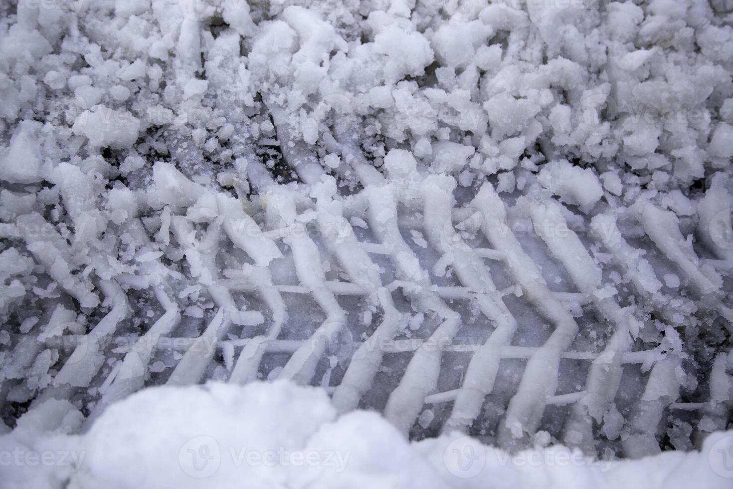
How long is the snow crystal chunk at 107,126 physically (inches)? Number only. 2
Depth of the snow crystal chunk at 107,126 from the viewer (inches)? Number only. 19
